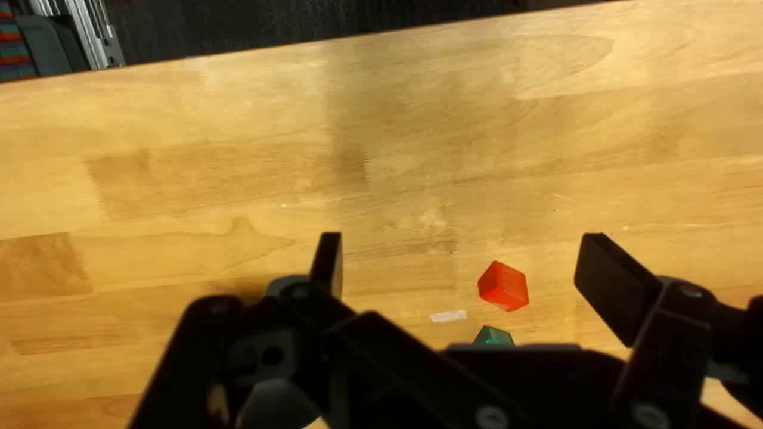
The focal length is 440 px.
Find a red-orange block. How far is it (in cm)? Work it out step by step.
Position in the image: (502, 283)
Edge pixels: (482, 275), (528, 299)
Apparent size = √((528 − 482)² + (299 − 275)²) = 52 px
Actual size ≈ 5.2 cm
Depth = focal length × actual size / apparent size = 440 × 5.2 / 52 = 44.0 cm
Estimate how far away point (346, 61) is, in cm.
38.5
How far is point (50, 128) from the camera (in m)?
0.410
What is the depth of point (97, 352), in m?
0.521
